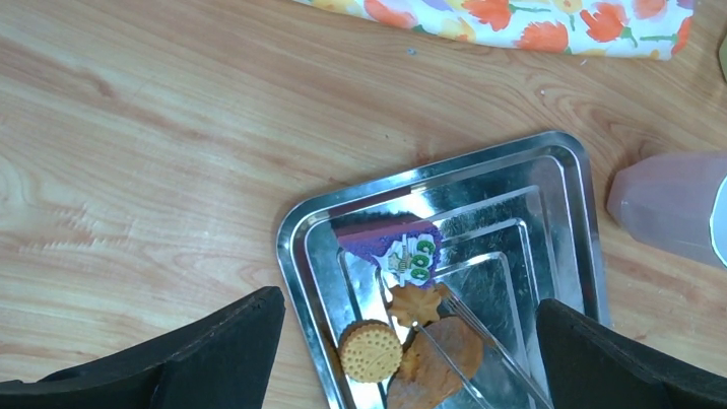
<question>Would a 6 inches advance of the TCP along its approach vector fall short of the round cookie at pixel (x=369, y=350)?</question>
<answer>no</answer>
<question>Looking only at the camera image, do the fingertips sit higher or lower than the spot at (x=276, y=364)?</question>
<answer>higher</answer>
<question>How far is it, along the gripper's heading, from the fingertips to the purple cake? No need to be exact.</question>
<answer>4 inches</answer>
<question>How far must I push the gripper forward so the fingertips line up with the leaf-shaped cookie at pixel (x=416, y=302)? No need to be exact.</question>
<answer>4 inches</answer>
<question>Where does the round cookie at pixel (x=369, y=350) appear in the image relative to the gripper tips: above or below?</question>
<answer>below</answer>
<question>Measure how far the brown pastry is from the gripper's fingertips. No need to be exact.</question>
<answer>8 inches</answer>
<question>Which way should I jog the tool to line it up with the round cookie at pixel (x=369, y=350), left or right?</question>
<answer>left</answer>
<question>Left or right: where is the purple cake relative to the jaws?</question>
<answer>left</answer>
